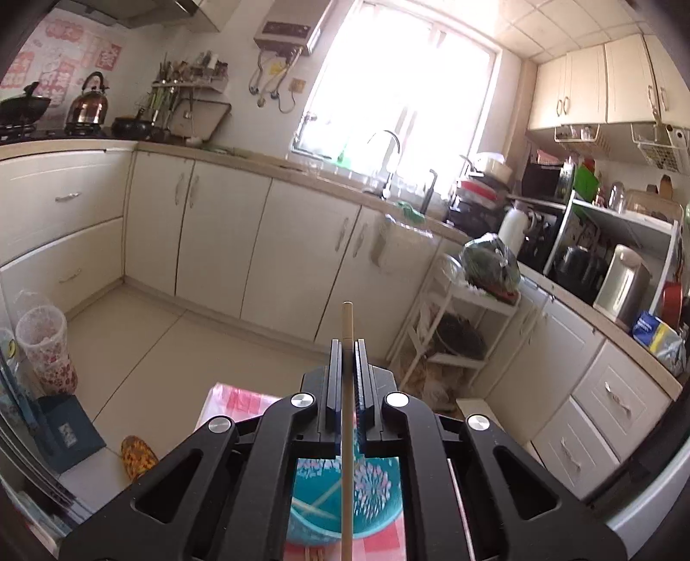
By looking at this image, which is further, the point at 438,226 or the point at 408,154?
the point at 408,154

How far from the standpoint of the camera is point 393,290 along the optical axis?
44.89 inches

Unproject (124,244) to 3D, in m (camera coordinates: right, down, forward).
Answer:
(-1.122, -0.182, 1.013)

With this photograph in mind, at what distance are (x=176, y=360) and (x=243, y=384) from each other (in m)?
0.302

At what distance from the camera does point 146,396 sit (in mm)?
678

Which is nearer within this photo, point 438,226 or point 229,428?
point 229,428

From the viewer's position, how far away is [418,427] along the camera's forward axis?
0.065 metres

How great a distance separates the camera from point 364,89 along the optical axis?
4.356 ft

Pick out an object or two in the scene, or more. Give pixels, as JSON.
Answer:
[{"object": "bin", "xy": [45, 345]}, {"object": "blue cut-out basket", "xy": [325, 515]}, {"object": "slipper", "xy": [138, 458]}, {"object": "white wire rack", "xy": [484, 300]}, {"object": "bright window", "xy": [401, 95]}, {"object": "wooden chopstick", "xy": [346, 432]}]

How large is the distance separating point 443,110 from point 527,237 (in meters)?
0.970

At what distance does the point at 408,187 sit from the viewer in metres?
1.534

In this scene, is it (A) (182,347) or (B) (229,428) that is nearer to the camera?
(B) (229,428)

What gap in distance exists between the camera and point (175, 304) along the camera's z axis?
115.5cm

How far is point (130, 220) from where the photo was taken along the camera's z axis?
38.23 inches

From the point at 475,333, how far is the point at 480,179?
82.9cm

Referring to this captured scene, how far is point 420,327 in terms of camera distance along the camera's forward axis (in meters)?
1.076

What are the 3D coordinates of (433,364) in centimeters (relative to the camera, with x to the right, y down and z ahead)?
(38.3, 35.4, 104.1)

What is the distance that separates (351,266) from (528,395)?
89.0 centimetres
